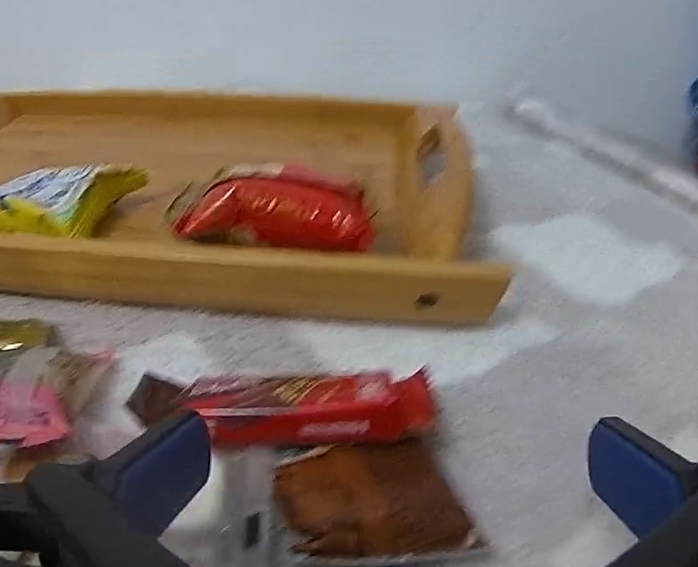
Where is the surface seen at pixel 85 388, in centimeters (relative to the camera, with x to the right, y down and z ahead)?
(-9.0, 3.6, 21.6)

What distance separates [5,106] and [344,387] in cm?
41.2

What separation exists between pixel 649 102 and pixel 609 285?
0.46 meters

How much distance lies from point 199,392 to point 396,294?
0.09 metres

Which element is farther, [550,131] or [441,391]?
[550,131]

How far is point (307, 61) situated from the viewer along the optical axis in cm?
66.6

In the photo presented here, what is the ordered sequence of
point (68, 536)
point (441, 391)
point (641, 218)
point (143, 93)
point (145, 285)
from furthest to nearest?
1. point (143, 93)
2. point (641, 218)
3. point (145, 285)
4. point (441, 391)
5. point (68, 536)

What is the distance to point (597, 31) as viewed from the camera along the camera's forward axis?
24.78 inches

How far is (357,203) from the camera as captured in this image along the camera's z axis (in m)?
0.28

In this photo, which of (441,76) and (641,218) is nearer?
(641,218)

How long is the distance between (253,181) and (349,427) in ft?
0.40

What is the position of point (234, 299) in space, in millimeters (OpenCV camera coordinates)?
(-45, 6, 262)

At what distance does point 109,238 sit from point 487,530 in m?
0.21

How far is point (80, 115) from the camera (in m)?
0.47

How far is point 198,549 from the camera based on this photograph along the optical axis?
6.54 inches

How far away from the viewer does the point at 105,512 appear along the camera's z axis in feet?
0.25

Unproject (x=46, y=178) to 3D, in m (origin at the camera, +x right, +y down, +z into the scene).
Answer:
(-0.153, -0.052, 0.312)

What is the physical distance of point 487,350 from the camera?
0.838ft

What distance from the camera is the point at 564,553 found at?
0.579 ft

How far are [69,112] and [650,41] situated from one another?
22.41 inches

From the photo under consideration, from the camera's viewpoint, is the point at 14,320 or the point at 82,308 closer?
the point at 14,320

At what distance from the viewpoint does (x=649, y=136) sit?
68.1 centimetres

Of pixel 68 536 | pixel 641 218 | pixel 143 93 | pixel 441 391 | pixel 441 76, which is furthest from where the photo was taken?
pixel 441 76
